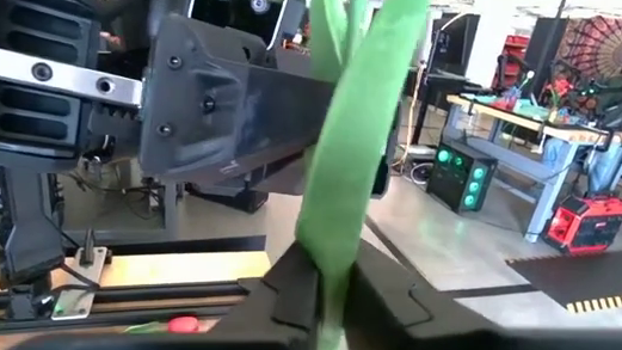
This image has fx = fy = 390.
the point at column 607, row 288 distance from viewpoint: 250.6 centimeters
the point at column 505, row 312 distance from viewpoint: 213.4 centimeters
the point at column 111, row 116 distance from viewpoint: 14.6 centimeters
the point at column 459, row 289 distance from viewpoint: 226.7 centimeters
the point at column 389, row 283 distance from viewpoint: 7.5 centimeters
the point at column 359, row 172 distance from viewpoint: 8.5 centimeters
